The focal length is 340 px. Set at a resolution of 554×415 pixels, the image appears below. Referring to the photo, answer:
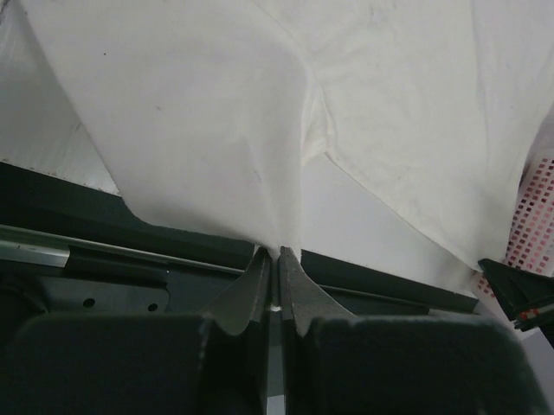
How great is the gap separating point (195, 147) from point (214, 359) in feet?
0.531

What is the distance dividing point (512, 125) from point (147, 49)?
0.481 meters

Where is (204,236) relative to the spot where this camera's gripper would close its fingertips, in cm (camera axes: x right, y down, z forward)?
(-4.7, -0.2, 10.8)

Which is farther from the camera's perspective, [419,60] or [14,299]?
[419,60]

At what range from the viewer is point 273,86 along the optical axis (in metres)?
0.215

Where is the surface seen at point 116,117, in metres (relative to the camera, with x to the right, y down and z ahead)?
(-0.078, -0.051, 0.173)

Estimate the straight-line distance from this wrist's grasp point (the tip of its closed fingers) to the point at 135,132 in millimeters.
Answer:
96

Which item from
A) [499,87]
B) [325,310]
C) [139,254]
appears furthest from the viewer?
[499,87]

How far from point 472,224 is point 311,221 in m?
0.318

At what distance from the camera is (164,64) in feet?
0.589

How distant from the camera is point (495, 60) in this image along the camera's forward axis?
36.8cm

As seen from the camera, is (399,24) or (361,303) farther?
(361,303)

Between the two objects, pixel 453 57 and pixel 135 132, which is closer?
pixel 135 132

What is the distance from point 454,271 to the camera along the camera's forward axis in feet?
1.805

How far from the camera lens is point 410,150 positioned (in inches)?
13.40

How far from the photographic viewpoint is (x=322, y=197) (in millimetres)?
301

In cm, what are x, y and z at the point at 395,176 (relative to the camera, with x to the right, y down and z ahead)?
(12.7, -4.0, 34.3)

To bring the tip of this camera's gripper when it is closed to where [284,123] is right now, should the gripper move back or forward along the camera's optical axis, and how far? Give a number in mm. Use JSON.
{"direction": "forward", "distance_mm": 71}

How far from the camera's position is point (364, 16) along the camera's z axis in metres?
0.246

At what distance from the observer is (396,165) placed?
0.336 metres

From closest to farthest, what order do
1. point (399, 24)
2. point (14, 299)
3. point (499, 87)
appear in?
point (14, 299)
point (399, 24)
point (499, 87)

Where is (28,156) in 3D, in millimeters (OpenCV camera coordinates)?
(-117, -29, 166)

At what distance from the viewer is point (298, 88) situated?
226mm

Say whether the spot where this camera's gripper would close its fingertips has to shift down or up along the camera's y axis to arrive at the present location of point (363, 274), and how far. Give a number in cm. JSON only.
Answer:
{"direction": "down", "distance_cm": 5.1}

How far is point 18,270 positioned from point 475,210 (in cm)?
52.4

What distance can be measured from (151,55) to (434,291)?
0.532m

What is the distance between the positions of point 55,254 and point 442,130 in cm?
36.8
